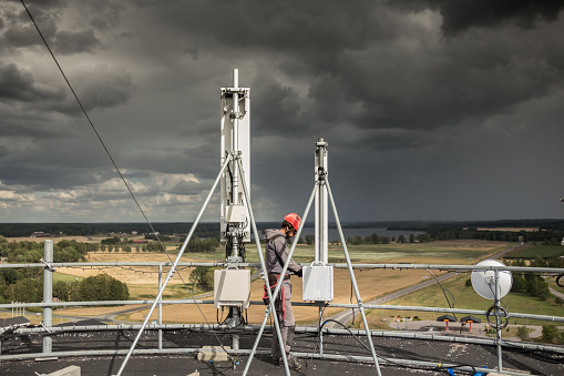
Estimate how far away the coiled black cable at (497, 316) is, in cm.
478.1
